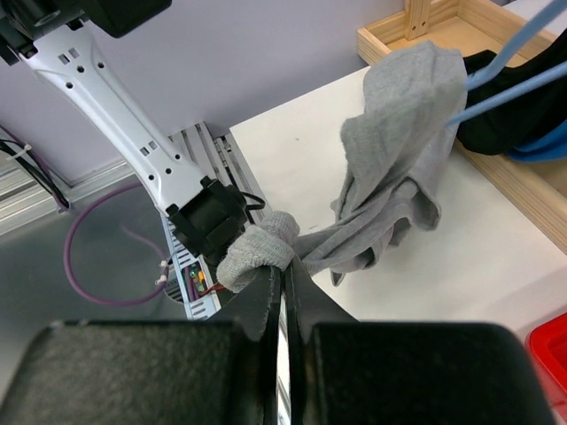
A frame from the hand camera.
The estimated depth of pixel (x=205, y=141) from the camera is 26 inches.
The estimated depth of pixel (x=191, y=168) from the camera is 15 inches.
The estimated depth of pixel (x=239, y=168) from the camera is 24 inches.
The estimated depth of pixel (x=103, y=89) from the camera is 13 inches.
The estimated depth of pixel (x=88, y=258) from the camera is 22 inches.
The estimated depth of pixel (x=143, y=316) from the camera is 19 inches.
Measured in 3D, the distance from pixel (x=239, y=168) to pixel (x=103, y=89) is 12 inches.
